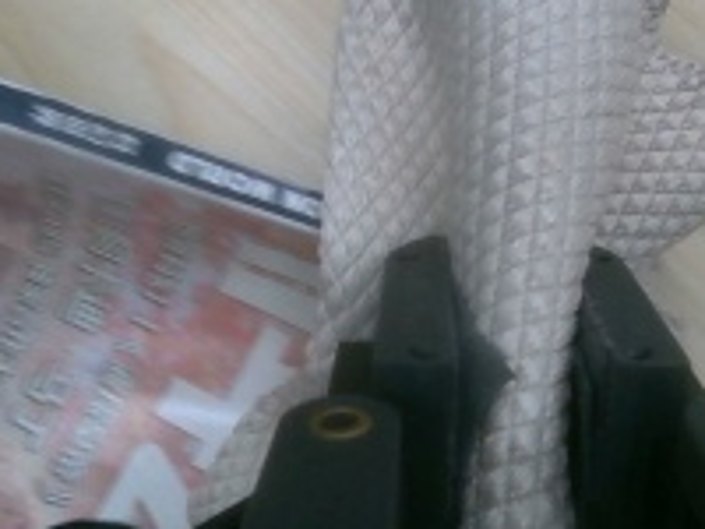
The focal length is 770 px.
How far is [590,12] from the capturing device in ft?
0.283

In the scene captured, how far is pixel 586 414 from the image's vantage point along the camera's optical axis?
7.5cm

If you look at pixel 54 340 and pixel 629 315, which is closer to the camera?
pixel 629 315

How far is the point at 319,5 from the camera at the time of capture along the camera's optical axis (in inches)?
6.33

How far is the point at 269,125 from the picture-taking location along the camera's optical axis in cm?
15.3

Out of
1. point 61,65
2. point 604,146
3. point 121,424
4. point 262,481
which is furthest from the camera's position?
point 61,65

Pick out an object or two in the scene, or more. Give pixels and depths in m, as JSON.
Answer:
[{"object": "grey waffle cloth", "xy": [509, 89], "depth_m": 0.085}]

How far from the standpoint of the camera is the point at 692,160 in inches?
4.20

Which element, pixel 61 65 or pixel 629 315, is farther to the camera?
pixel 61 65

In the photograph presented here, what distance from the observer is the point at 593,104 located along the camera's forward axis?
86 millimetres

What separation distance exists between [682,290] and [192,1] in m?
0.115

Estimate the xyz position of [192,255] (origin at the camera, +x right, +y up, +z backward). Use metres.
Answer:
(-0.028, 0.002, -0.139)

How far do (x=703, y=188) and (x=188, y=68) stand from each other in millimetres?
101

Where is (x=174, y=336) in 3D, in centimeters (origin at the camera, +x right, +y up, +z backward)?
(-3.0, -1.2, -13.7)

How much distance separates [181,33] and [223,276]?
55 millimetres

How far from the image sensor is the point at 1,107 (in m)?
0.099

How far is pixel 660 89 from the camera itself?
109mm

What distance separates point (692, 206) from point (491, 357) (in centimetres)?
4.9
